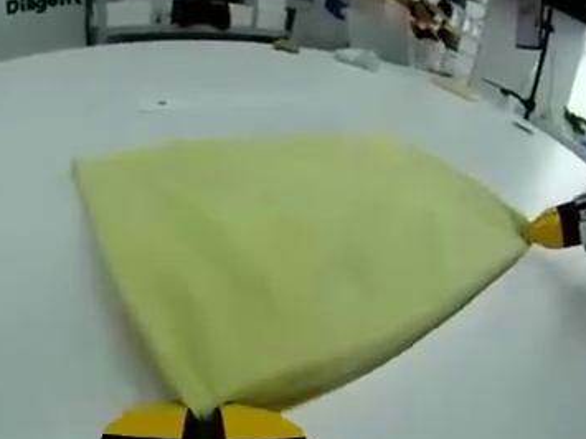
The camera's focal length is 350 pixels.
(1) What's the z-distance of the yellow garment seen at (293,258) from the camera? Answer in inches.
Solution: 7.1 inches.
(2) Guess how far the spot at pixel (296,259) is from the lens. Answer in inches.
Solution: 7.1 inches.
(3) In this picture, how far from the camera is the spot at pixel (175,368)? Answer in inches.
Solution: 4.5 inches.
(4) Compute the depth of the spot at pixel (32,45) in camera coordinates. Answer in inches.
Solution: 64.4 inches.
